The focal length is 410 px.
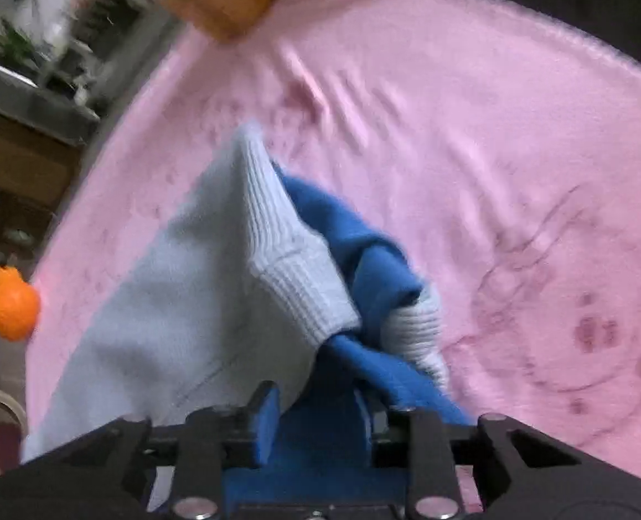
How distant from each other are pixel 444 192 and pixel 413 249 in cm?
3.0

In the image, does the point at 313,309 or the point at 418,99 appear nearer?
the point at 313,309

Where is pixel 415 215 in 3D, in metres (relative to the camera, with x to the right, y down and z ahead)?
(0.043, -0.020, 0.182)

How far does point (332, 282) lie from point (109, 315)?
0.203 metres

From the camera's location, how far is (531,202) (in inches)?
5.87

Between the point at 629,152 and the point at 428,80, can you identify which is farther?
the point at 428,80

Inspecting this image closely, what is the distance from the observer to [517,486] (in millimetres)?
56

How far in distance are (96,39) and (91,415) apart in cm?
219.7

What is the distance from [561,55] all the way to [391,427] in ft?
0.602

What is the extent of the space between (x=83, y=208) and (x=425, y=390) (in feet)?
1.930

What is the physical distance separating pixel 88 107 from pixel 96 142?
0.773ft

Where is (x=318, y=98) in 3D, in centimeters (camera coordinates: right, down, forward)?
(-0.1, -10.6, 25.6)

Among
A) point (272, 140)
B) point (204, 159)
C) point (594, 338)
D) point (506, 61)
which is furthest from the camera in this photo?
point (204, 159)

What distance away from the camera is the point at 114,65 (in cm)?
184.7

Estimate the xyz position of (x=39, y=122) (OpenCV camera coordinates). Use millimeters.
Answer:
(-1527, -789, 1784)

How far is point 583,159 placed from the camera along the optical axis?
0.139 metres

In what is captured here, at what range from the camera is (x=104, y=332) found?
0.897ft

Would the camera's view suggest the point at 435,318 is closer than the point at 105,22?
Yes

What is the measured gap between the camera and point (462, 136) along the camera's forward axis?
0.179m

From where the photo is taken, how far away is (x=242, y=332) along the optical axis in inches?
7.36

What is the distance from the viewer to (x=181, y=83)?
0.440 metres

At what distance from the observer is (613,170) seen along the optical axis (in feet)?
0.425

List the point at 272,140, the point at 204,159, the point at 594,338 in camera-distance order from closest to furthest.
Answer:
the point at 594,338 < the point at 272,140 < the point at 204,159
